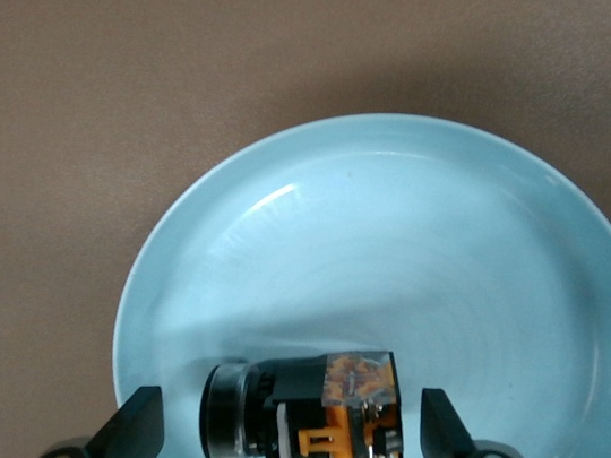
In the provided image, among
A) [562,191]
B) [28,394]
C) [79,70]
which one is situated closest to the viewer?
[562,191]

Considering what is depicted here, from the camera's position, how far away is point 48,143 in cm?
16.5

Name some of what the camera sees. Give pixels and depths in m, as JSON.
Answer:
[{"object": "orange switch", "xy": [315, 421], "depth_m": 0.135}, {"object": "blue plate", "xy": [487, 265], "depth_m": 0.151}]

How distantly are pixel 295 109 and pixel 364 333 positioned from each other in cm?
8.5

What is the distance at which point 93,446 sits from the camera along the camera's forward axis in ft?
0.376

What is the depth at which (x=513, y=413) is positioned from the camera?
160mm

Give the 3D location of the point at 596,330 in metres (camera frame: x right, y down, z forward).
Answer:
(0.102, 0.036, 0.147)

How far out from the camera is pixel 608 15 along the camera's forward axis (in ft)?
0.464

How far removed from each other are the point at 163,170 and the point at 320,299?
7.5 cm

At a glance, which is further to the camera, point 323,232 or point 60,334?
point 60,334

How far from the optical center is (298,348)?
165 mm

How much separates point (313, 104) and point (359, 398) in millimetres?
99

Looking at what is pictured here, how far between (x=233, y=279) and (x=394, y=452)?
8.0 cm

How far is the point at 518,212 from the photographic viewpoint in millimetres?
144

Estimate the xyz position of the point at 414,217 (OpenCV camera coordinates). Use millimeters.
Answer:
(38, -4, 150)

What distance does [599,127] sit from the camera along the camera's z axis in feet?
0.483

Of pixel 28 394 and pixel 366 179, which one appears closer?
pixel 366 179

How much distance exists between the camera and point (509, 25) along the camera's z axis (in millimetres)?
144
